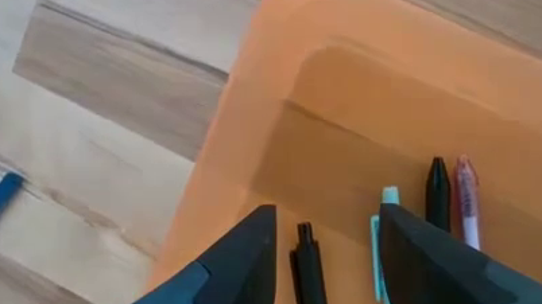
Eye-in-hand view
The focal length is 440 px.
**Question:** On which side, left or right, of the fingers is the orange bin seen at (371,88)? Answer in JSON.
**Answer:** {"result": "right"}

**Question:** left or right of the jaws: the pink pen seen at (467,179)
Answer in JSON.
**Answer:** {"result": "right"}

**Question:** What left/right and up/down correction puts the black pen seen at (305,260) dead ahead of the jaws in m? Answer in JSON. Count right and down as positive.
**Answer:** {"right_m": -0.005, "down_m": 0.061}

**Question:** How far ahead of the fingertips, along the approach axis, is the pink pen seen at (467,179) in m? Answer in JSON.
**Answer:** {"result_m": 0.071}

**Question:** Up-down offset from the TCP line to the orange bin, per the wrist camera in m? Answer in JSON. Count down as positive.
**Answer:** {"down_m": -0.013}

**Question:** How far is it, along the gripper's heading, from the fingertips to the black pen seen at (305,260) in m? Answer in JSON.
**Answer:** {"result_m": 0.072}

**Question:** How far to go forward till I'm level with the orange bin in m? Answer in JSON.
**Answer:** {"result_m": 0.092}

